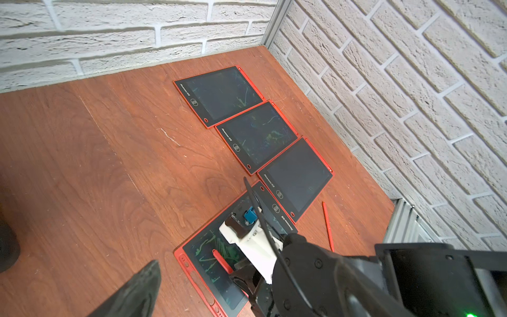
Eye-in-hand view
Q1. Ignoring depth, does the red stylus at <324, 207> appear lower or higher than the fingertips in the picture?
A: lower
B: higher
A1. B

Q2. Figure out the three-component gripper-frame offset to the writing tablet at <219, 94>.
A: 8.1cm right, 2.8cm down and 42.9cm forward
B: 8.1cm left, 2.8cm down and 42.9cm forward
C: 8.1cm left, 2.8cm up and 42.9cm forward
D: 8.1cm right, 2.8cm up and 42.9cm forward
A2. C

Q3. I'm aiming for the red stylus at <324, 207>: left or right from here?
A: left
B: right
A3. B

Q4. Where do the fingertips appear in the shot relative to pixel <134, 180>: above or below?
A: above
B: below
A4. B

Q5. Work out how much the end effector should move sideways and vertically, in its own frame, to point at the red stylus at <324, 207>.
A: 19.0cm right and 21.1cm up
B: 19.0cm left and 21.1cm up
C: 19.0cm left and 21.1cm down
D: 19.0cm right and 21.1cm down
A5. D

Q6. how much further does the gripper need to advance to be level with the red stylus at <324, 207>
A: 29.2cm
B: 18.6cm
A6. A

